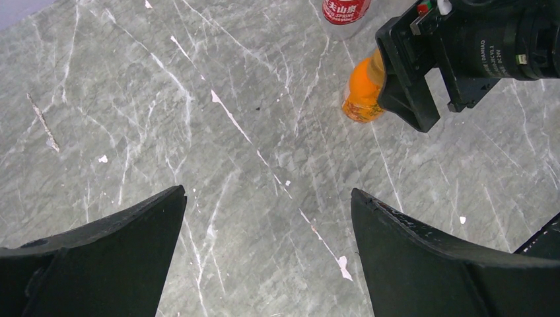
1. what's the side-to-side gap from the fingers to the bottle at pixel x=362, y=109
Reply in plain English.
In the left-right direction, the bottle at pixel x=362, y=109 is displaced from the claw by 11.2 centimeters right.
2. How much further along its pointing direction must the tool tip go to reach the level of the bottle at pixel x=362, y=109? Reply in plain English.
The axial distance from the jaws to the bottle at pixel x=362, y=109 is 20.3 centimeters.
